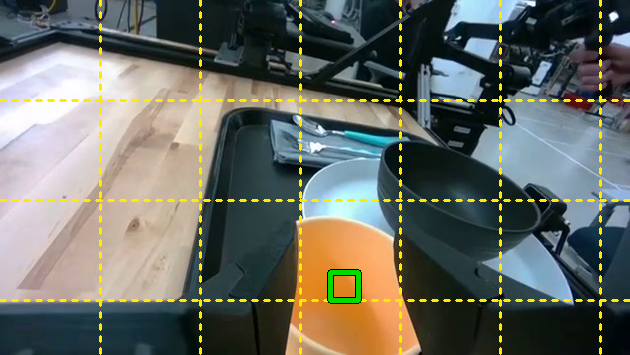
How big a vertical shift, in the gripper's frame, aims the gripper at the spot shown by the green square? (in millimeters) down 86 millimeters
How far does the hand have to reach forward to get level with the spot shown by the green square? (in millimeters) 82 millimeters
